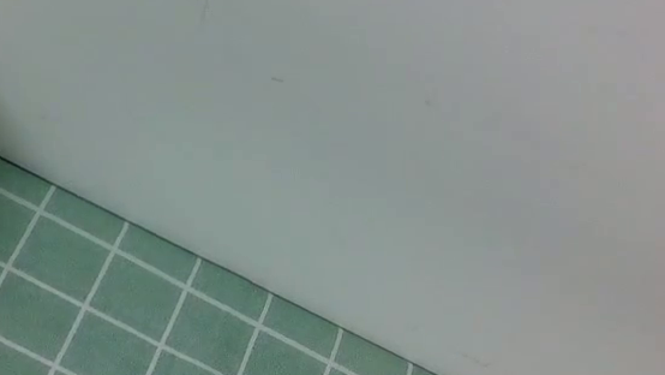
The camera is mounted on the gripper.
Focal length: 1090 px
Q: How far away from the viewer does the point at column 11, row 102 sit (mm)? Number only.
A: 573
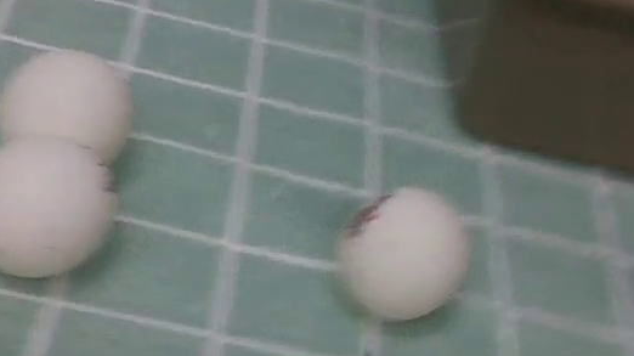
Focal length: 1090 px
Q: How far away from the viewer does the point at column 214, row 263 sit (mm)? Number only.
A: 333
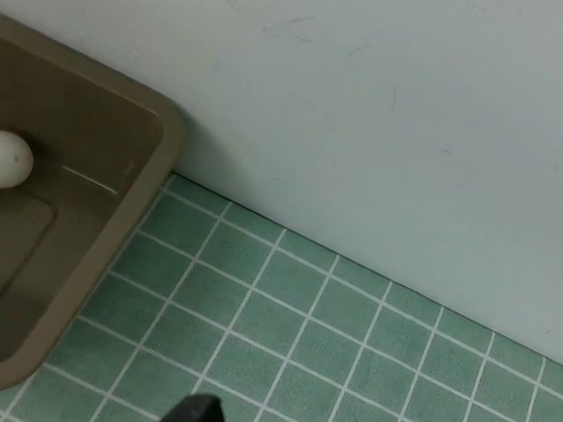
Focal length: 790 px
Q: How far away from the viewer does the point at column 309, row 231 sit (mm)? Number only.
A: 633
